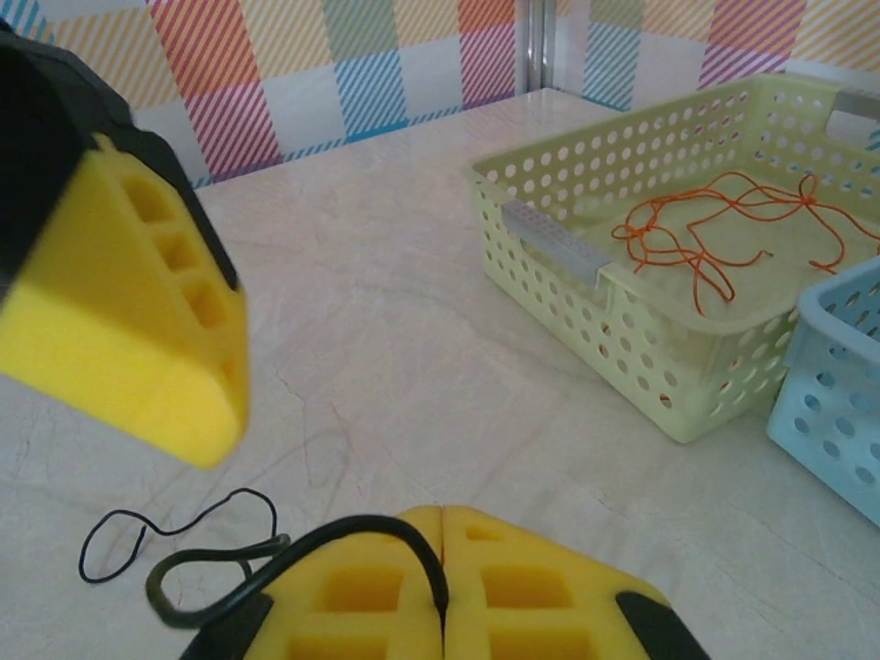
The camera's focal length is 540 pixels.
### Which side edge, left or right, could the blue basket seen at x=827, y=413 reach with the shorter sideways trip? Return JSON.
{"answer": "right"}

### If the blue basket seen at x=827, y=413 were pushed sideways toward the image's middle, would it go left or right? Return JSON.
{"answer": "left"}

